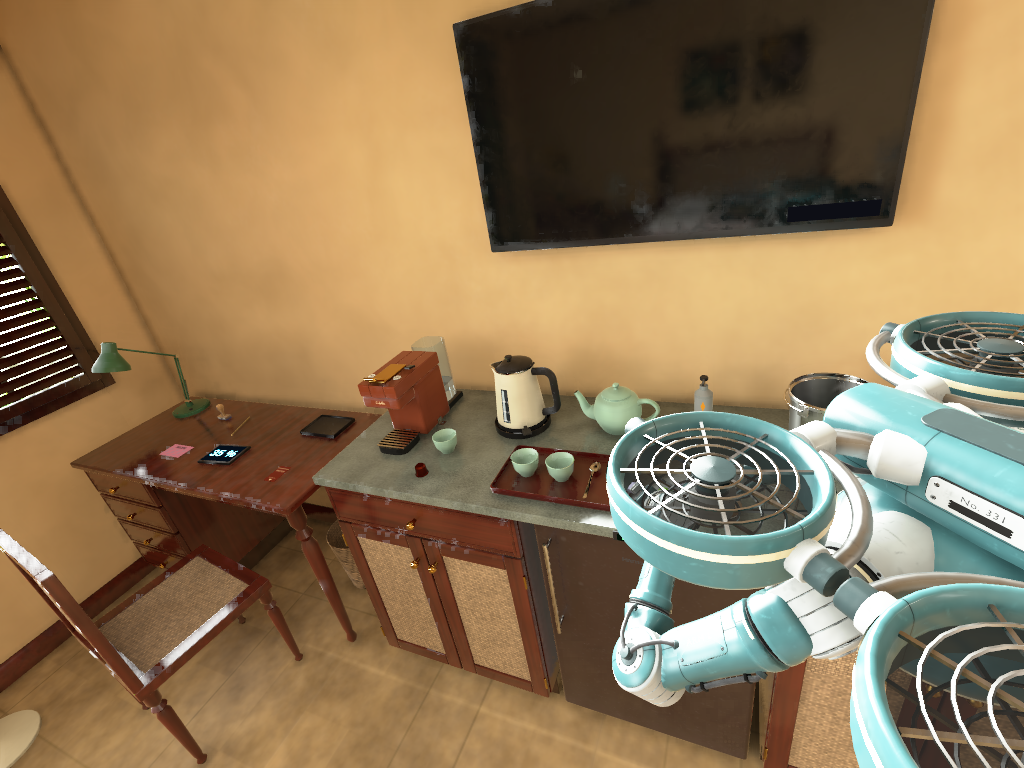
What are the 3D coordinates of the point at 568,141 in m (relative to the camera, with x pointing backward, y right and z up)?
(-1.271, 0.145, 0.624)

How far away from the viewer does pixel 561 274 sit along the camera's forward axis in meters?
1.521

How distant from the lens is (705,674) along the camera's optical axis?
23.39 inches

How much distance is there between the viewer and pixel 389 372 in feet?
4.994

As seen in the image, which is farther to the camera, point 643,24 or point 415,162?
point 415,162

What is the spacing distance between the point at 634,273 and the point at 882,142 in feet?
1.995

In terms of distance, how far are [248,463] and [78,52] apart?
1656 mm

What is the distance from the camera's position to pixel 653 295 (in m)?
1.442

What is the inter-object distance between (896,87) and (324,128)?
152.1cm

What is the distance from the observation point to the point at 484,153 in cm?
136.9

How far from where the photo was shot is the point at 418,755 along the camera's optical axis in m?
1.606

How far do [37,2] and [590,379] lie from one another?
7.974 feet

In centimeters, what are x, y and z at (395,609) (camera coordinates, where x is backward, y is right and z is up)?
(-173.6, -40.9, -79.2)

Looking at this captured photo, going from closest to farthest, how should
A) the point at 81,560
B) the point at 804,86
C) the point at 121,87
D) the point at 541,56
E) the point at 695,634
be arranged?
the point at 695,634 → the point at 804,86 → the point at 541,56 → the point at 121,87 → the point at 81,560

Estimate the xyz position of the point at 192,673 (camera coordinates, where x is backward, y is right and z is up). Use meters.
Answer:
(-2.008, -1.298, -1.176)

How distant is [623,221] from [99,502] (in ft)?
8.866

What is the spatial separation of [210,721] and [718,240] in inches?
93.34

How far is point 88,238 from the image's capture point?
2278mm

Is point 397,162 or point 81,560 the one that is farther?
point 81,560

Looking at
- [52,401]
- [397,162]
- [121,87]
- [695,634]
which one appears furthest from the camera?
[52,401]

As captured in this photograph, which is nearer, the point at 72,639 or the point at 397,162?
the point at 397,162

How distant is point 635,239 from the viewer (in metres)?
1.323

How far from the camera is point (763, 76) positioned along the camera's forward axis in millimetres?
1059
